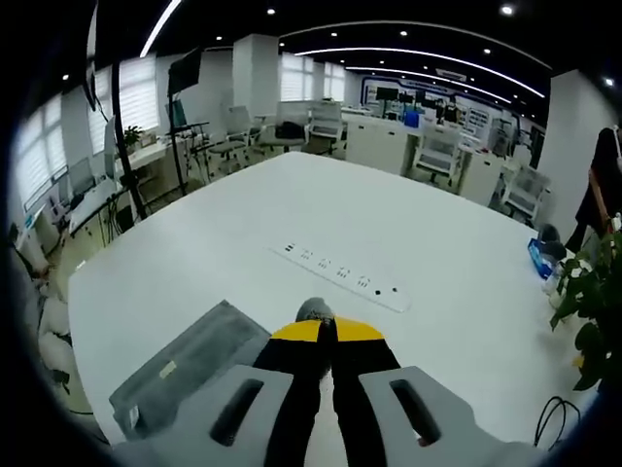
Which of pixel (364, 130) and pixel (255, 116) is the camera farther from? pixel (255, 116)
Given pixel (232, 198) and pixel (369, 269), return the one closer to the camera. pixel (369, 269)
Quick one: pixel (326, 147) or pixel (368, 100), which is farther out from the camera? pixel (368, 100)
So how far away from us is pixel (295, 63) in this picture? about 4.44m
